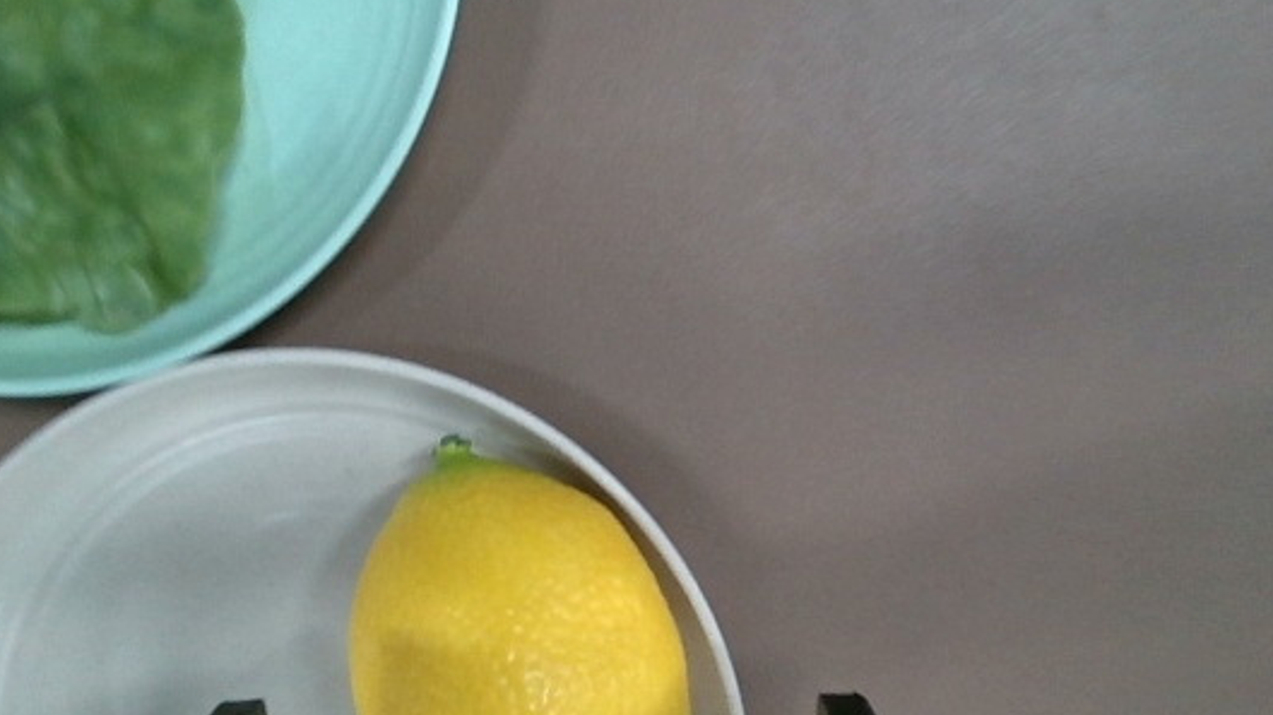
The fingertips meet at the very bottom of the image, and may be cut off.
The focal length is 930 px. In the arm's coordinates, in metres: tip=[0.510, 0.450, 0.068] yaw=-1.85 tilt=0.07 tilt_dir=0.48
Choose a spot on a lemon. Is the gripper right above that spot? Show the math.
Lemon: at (518, 668)
Going straight down, the gripper lands at: (546, 710)
Offset right in the image ≈ -0.005 m
Offset up in the image ≈ 0.007 m
Image right, in the arm's axes = (cos(yaw), sin(yaw)) = (cos(-1.85), sin(-1.85)) = (-0.276, -0.961)
Image up, in the arm's axes = (-sin(yaw), cos(yaw)) = (0.961, -0.276)
Move = offset right × image right + offset up × image up = -0.005 × (-0.276, -0.961) + 0.007 × (0.961, -0.276) = (0.008, 0.003) m
New position = tip + move = (0.510, 0.450) + (0.008, 0.003) = (0.518, 0.453) m
Length of the move = √(0.008² + 0.003²) = 0.009 m
Lined up (within 0.02 m)? 0.009 < 0.02, so yes
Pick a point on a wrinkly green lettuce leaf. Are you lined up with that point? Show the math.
Wrinkly green lettuce leaf: at (37, 25)
Going straight down, the gripper lands at: (546, 710)
Offset right in the image ≈ -0.117 m
Offset up in the image ≈ 0.136 m
Image right, in the arm's axes = (cos(yaw), sin(yaw)) = (cos(-1.85), sin(-1.85)) = (-0.276, -0.961)
Image up, in the arm's axes = (-sin(yaw), cos(yaw)) = (0.961, -0.276)
Move = offset right × image right + offset up × image up = -0.117 × (-0.276, -0.961) + 0.136 × (0.961, -0.276) = (0.163, 0.075) m
New position = tip + move = (0.510, 0.450) + (0.163, 0.075) = (0.673, 0.525) m
Length of the move = √(0.163² + 0.075²) = 0.179 m
Lined up (within 0.02 m)? 0.179 ≥ 0.02, so no
